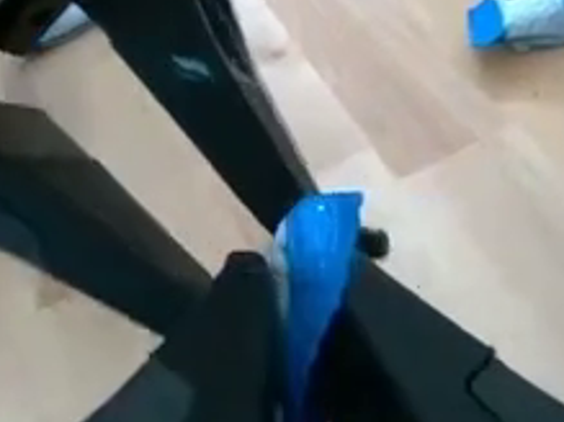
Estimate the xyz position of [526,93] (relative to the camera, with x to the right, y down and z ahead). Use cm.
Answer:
(8.2, -4.0, 28.7)

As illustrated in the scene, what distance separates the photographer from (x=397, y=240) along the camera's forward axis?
0.864 feet

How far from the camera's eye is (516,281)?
24.2cm

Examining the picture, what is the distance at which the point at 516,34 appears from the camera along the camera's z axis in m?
0.296

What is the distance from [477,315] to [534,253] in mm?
26

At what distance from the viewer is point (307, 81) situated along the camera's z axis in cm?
32.8

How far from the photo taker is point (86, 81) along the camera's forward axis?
0.377m

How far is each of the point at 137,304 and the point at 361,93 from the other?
0.198 metres

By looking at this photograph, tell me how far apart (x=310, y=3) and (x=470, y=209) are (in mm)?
141

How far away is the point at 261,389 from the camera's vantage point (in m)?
0.072

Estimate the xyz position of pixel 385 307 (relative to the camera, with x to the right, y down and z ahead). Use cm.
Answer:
(1.0, 1.0, 8.8)

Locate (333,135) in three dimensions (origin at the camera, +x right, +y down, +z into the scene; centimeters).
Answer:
(1.8, -2.8, 30.3)

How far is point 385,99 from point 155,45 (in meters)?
0.192

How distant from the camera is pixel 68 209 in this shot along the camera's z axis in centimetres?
12.9

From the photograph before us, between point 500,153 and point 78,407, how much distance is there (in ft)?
0.510

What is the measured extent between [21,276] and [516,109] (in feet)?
0.604

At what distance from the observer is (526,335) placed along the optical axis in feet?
0.754

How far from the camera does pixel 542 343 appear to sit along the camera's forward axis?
0.747ft
